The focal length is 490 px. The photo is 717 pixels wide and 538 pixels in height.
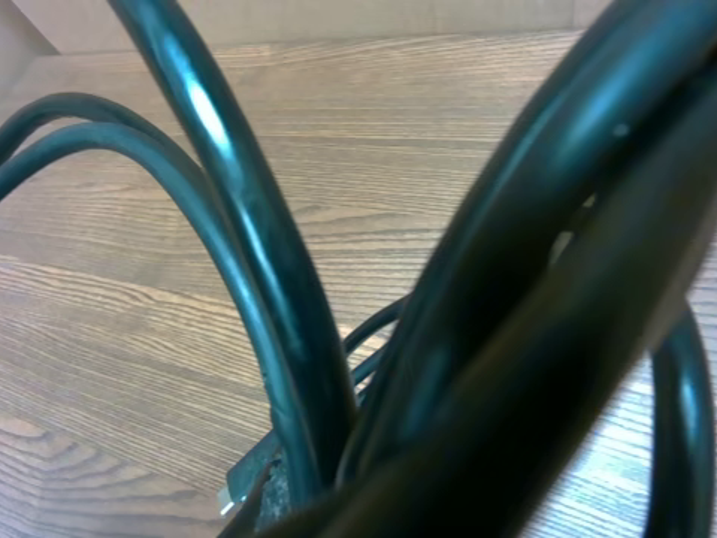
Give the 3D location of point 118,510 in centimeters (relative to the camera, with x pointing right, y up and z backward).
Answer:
(-20.4, -20.5, -40.6)

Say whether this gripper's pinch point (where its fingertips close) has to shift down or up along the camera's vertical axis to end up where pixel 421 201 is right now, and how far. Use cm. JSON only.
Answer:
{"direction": "up", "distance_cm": 10.0}

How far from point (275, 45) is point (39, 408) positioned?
0.523 m

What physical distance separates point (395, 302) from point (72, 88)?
667 mm

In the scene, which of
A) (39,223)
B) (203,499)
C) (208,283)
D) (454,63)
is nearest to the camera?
(203,499)

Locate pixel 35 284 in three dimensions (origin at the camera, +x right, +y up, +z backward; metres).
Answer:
(-0.385, -0.019, -0.566)

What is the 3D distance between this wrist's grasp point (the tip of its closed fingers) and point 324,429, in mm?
28

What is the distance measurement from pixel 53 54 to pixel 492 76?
76.1cm

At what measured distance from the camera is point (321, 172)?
0.522 metres

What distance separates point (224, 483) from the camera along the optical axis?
388mm

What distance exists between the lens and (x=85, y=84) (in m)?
0.751

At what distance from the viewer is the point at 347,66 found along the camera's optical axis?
593 mm

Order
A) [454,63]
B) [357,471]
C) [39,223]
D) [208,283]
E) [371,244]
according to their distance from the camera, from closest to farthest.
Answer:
[357,471] → [371,244] → [208,283] → [454,63] → [39,223]

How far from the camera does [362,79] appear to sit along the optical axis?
0.575m

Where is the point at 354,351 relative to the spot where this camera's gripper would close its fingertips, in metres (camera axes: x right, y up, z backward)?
(-0.001, -0.036, -0.320)

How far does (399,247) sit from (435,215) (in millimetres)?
46

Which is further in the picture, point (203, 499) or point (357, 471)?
point (203, 499)

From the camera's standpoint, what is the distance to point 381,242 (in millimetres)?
458

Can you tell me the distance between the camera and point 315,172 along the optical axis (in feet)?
1.722

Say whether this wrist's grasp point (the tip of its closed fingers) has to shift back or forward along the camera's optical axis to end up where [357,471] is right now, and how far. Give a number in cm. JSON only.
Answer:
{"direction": "back", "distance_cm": 2.6}

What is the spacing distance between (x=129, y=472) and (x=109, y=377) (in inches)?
3.93

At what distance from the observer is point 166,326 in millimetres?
482

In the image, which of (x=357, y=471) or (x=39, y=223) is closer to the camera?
(x=357, y=471)

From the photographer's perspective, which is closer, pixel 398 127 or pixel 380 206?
pixel 380 206

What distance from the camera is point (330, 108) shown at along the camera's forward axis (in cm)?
56.6

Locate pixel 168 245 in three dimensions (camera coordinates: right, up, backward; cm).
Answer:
(-21.2, 2.6, -53.5)

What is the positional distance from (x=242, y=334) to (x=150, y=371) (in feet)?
0.328
